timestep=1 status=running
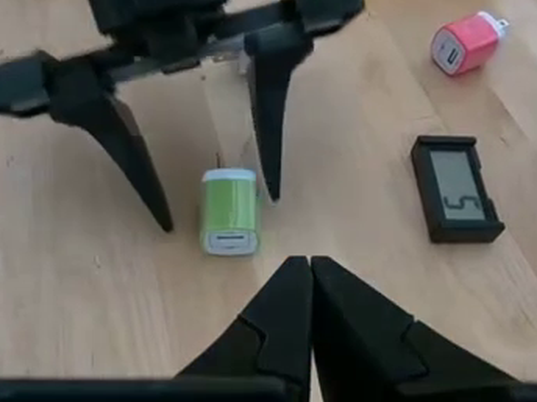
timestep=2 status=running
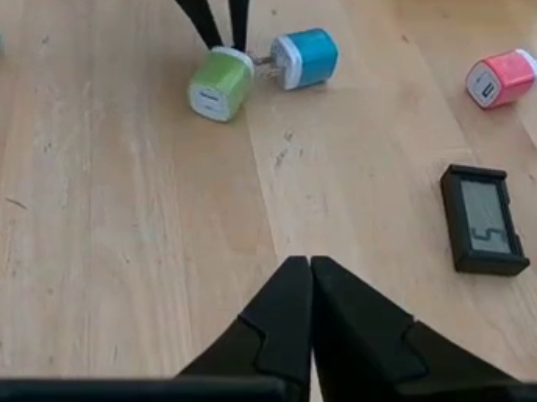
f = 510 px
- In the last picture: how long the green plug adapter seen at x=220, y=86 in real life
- 4.4 cm, roughly.
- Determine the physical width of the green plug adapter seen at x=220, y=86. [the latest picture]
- 3.1 cm
